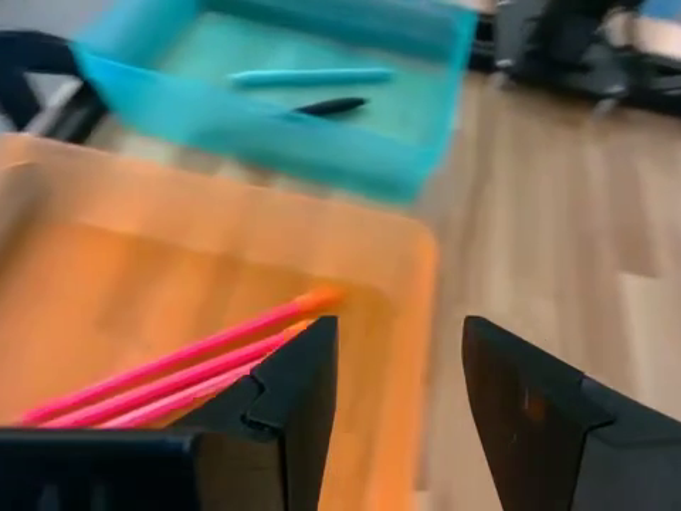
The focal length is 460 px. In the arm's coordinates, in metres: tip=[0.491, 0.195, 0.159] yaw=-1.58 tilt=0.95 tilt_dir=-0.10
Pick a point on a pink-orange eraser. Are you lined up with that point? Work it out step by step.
Pink-orange eraser: pixel (324, 297)
Going straight down, the gripper lands at: (348, 468)
Gap right in the picture ≈ -0.018 m
Gap up in the picture ≈ 0.098 m
Picture right, in the arm's axes = (cos(yaw), sin(yaw)) = (cos(-1.58), sin(-1.58)) = (-0.009, -1.000)
Picture up, in the arm's axes = (-sin(yaw), cos(yaw)) = (1.000, -0.009)
Move = gap right × picture right + gap up × picture up = -0.018 × (-0.009, -1.000) + 0.098 × (1.000, -0.009) = (0.098, 0.017) m
Target = tip + move = (0.491, 0.195) + (0.098, 0.017) = (0.589, 0.212) m
Length of the move = √(0.098² + 0.017²) = 0.099 m
Lined up (within 0.02 m)? 0.099 ≥ 0.02, so no
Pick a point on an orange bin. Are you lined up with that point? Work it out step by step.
Orange bin: pixel (94, 256)
Going straight down, the gripper lands at: (348, 468)
Gap right in the picture ≈ -0.163 m
Gap up in the picture ≈ 0.119 m
Picture right, in the arm's axes = (cos(yaw), sin(yaw)) = (cos(-1.58), sin(-1.58)) = (-0.009, -1.000)
Picture up, in the arm's axes = (-sin(yaw), cos(yaw)) = (1.000, -0.009)
Move = gap right × picture right + gap up × picture up = -0.163 × (-0.009, -1.000) + 0.119 × (1.000, -0.009) = (0.120, 0.162) m
Target = tip + move = (0.491, 0.195) + (0.120, 0.162) = (0.611, 0.357) m
Length of the move = √(0.120² + 0.162²) = 0.202 m
Lined up (within 0.02 m)? 0.202 ≥ 0.02, so no
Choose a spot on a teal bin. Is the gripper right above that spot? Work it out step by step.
Teal bin: pixel (162, 48)
Going straight down, the gripper lands at: (348, 468)
Gap right in the picture ≈ -0.164 m
Gap up in the picture ≈ 0.314 m
Picture right, in the arm's axes = (cos(yaw), sin(yaw)) = (cos(-1.58), sin(-1.58)) = (-0.009, -1.000)
Picture up, in the arm's axes = (-sin(yaw), cos(yaw)) = (1.000, -0.009)
Move = gap right × picture right + gap up × picture up = -0.164 × (-0.009, -1.000) + 0.314 × (1.000, -0.009) = (0.315, 0.161) m
Target = tip + move = (0.491, 0.195) + (0.315, 0.161) = (0.806, 0.356) m
Length of the move = √(0.315² + 0.161²) = 0.354 m
Lined up (within 0.02 m)? 0.354 ≥ 0.02, so no
